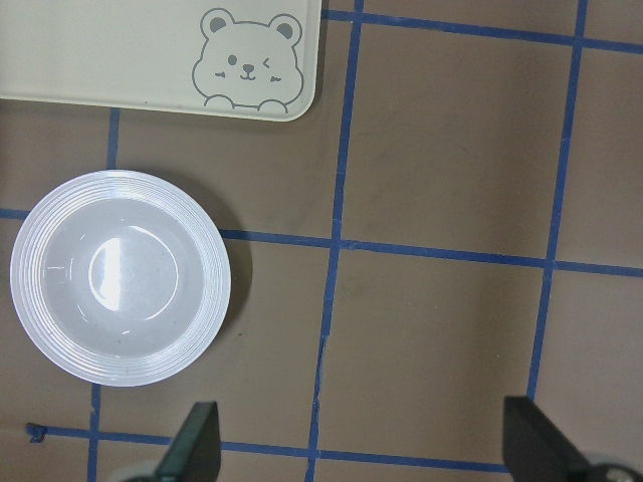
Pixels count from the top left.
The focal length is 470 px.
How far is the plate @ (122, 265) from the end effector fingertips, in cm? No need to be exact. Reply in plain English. The distance from the fingertips to the plate @ (122, 265) is 41 cm.
